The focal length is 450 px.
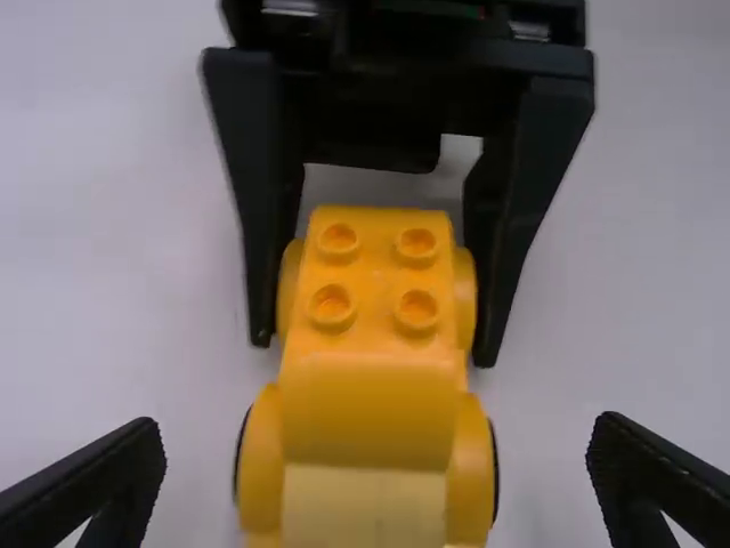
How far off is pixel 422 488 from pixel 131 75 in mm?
270

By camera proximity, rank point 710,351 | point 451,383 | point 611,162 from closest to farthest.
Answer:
point 451,383 < point 710,351 < point 611,162

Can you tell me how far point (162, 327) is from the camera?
0.15m

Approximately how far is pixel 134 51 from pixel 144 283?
0.18m

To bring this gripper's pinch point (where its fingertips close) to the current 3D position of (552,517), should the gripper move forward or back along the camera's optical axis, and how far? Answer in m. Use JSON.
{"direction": "forward", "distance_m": 0.024}

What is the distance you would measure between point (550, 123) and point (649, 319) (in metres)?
0.09

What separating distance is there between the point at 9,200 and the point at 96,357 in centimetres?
10.0

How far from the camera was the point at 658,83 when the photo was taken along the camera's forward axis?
0.25 meters

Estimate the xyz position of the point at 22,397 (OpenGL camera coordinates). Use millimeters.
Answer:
(-110, -37, -138)

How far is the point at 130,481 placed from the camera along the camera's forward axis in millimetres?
83

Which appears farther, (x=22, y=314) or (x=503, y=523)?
(x=22, y=314)

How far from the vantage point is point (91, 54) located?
0.871 ft

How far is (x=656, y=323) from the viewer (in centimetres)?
15.5

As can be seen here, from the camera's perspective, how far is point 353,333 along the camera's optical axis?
0.09m

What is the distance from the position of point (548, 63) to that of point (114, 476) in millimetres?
133

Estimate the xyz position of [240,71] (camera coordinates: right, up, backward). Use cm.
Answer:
(-3.4, 5.2, -11.2)

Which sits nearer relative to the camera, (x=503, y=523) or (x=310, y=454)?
(x=310, y=454)

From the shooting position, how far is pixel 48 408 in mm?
136

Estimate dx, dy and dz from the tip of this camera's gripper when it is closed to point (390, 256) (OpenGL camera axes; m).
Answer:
(0.003, 0.039, -0.006)

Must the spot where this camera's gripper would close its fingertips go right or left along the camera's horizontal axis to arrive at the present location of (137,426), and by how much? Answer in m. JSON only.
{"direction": "left", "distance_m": 0.047}

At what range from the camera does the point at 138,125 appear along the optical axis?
0.732 feet

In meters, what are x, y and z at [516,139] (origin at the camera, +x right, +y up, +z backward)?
(0.037, 0.036, -0.116)

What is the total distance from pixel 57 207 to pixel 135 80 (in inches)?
3.94

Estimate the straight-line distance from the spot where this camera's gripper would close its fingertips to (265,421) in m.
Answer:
0.03

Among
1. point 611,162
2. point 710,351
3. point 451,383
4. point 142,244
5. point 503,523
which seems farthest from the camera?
point 611,162

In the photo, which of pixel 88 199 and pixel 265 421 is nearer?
pixel 265 421

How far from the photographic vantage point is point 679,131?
0.22 m
